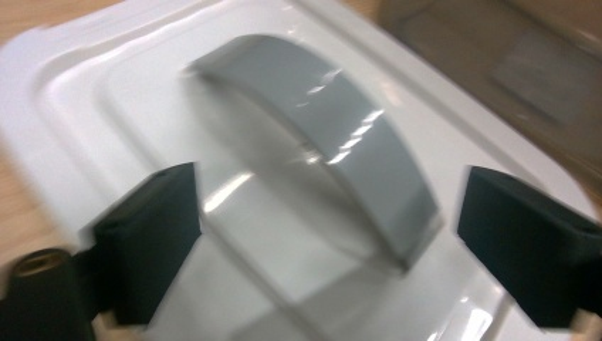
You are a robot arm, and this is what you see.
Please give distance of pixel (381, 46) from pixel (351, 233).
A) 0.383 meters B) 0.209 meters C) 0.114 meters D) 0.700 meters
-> C
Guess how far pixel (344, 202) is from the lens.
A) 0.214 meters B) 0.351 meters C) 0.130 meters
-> C
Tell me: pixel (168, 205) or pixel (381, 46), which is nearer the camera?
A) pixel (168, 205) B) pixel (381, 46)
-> A
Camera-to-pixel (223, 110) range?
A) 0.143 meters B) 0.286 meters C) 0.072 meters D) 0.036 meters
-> A
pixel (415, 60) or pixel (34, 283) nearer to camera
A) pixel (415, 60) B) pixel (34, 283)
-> B
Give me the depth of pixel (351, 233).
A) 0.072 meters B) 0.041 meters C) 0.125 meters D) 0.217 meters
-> C
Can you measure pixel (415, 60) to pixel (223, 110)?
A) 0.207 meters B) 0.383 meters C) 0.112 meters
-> C
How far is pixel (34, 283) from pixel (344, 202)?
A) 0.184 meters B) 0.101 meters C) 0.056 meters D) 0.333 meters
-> B
